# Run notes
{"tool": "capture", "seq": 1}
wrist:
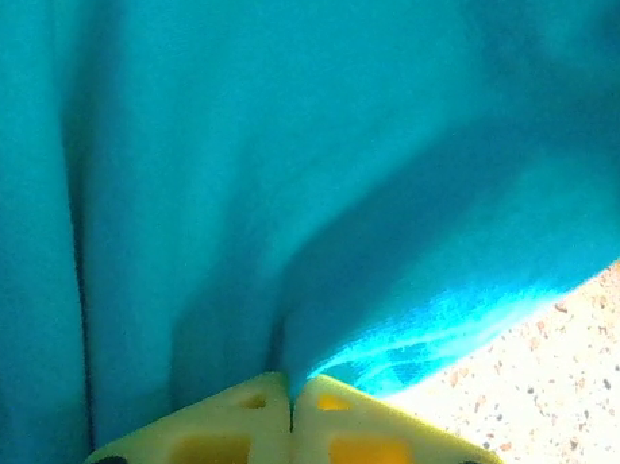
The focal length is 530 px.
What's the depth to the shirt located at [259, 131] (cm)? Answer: 11.8cm
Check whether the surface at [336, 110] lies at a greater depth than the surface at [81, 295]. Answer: yes
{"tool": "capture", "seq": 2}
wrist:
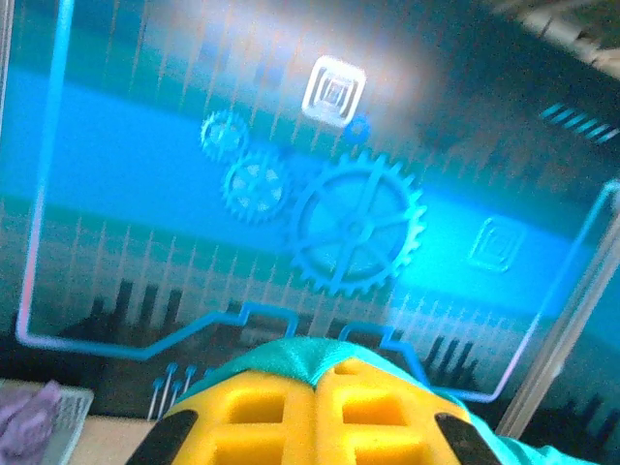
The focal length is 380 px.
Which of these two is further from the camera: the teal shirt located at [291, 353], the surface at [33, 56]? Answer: the surface at [33, 56]
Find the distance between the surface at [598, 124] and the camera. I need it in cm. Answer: 76.9cm
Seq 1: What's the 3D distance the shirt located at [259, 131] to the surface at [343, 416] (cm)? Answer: 6.7cm
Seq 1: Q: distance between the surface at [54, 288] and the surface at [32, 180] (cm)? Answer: 2.0cm
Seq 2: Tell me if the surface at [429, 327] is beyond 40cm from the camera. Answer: yes
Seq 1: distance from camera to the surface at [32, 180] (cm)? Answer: 9.4cm
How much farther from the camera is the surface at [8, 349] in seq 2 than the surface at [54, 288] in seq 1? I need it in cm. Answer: 55.9cm
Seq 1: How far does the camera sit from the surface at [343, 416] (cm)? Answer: 7.6cm
